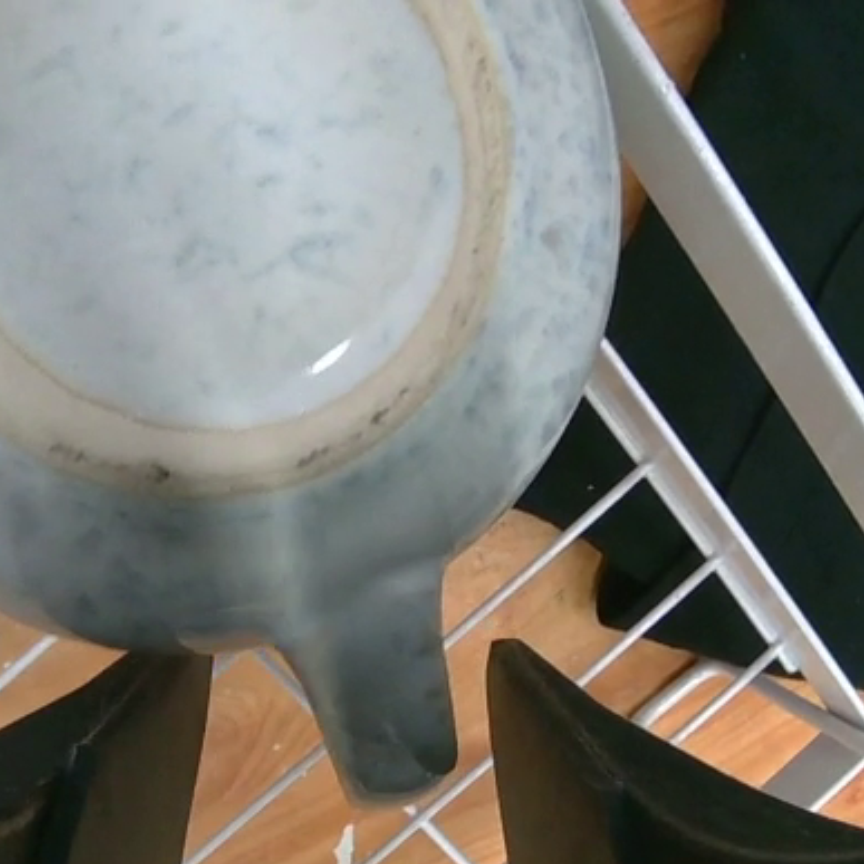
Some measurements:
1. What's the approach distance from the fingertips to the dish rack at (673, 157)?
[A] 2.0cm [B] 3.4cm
[A] 2.0cm
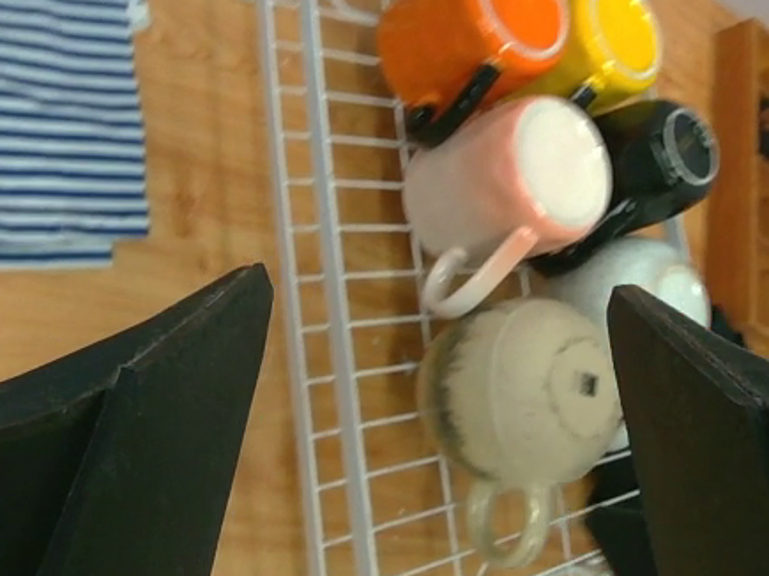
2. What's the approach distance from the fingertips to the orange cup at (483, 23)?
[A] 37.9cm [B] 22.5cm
[B] 22.5cm
